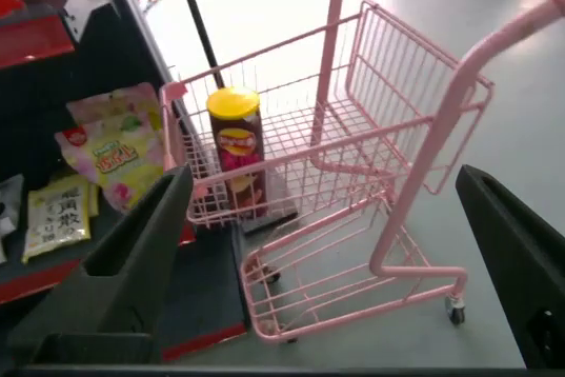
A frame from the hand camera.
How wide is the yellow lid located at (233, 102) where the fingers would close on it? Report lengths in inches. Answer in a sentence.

From the image, the width of the yellow lid located at (233, 102) is estimated at 2.6 inches.

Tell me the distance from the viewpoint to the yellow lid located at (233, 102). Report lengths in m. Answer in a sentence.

Looking through the camera, the yellow lid located at (233, 102) is about 0.442 meters away.

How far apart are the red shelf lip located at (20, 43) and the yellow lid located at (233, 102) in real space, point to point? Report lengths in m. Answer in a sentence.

The 3D distance between the red shelf lip located at (20, 43) and the yellow lid located at (233, 102) comes to 0.253 meters.

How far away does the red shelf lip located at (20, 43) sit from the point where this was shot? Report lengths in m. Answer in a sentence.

Relative to the camera, the red shelf lip located at (20, 43) sits at a depth of 0.405 meters.

